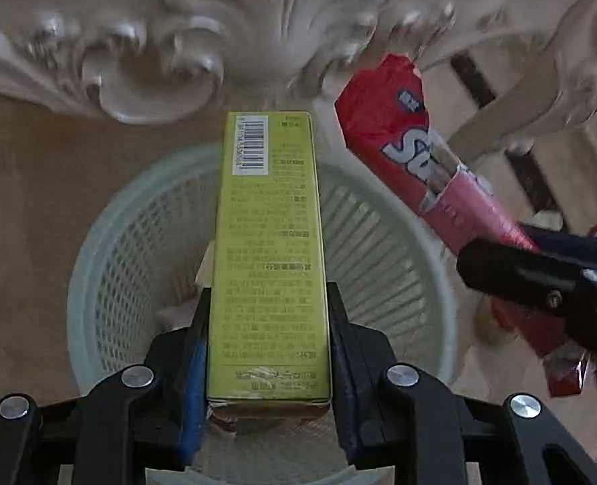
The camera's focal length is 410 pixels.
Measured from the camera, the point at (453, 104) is 732 mm away.
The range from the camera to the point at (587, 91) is 333 mm.
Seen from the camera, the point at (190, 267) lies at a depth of 388 mm.
